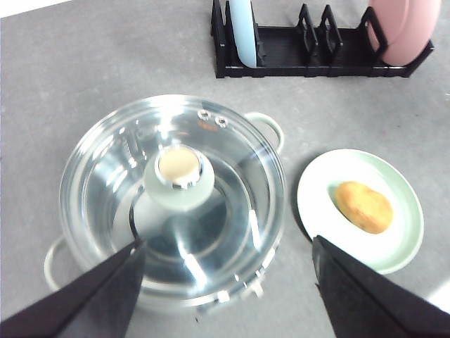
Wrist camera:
The physical width of the potato comes out to 6.1 cm.
